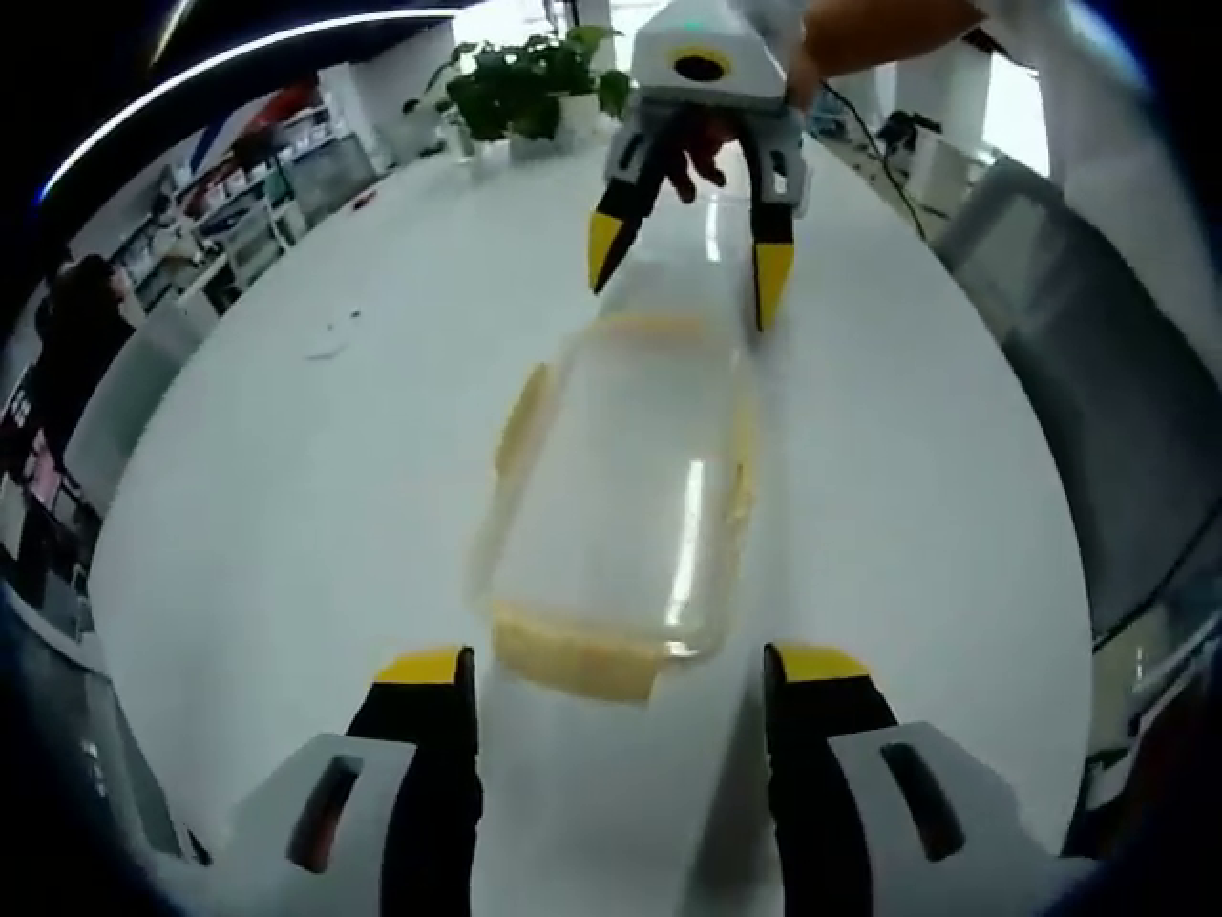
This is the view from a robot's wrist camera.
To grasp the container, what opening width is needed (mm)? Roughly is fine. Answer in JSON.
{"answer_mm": 117}

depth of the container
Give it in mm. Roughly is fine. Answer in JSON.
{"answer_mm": 164}

